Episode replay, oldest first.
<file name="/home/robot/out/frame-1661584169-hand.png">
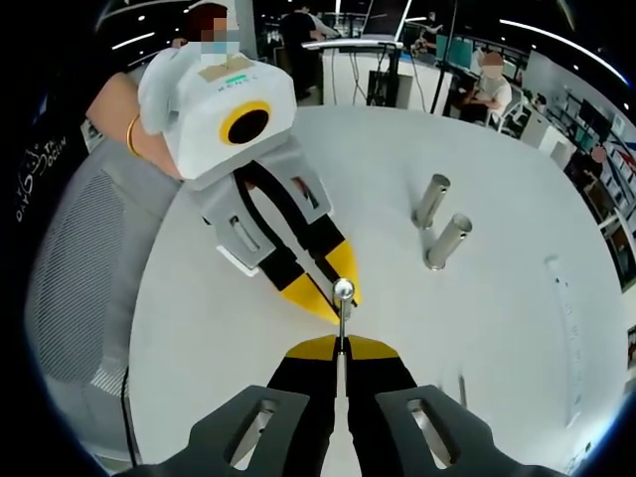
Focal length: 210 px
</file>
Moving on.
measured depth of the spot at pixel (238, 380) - 139 millimeters.
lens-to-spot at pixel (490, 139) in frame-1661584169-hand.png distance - 398 millimeters.
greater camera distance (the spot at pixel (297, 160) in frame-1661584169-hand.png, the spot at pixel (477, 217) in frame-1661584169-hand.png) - The spot at pixel (477, 217) in frame-1661584169-hand.png.
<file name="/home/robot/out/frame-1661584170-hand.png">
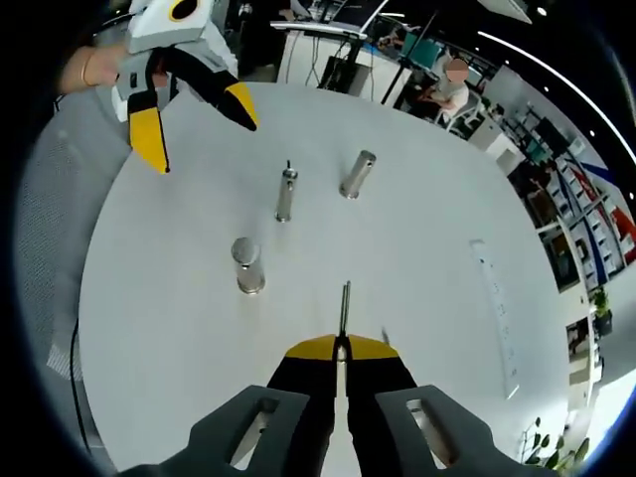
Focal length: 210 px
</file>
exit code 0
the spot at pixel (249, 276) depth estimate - 147 millimeters.
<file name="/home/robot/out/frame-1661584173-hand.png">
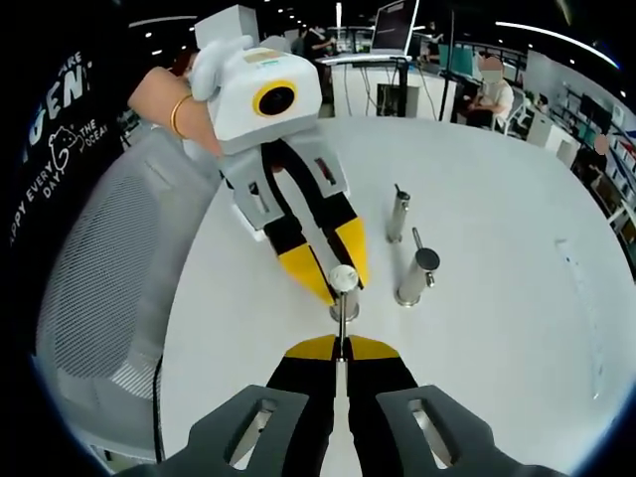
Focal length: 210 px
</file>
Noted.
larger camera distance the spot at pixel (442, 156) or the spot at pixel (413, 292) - The spot at pixel (442, 156).
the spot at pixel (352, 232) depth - 145 millimeters.
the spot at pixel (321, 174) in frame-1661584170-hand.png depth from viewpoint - 276 millimeters.
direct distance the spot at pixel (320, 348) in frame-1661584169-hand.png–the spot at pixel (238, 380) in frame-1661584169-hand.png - 108 millimeters.
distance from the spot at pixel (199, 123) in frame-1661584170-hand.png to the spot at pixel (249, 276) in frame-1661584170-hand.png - 305 millimeters.
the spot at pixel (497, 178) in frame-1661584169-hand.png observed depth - 297 millimeters.
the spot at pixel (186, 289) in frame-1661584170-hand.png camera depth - 158 millimeters.
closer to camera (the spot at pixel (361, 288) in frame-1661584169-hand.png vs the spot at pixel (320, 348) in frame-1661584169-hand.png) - The spot at pixel (320, 348) in frame-1661584169-hand.png.
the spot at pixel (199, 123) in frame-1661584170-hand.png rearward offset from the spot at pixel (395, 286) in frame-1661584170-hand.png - 39 millimeters.
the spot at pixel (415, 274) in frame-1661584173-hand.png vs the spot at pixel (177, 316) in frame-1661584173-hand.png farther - The spot at pixel (177, 316) in frame-1661584173-hand.png.
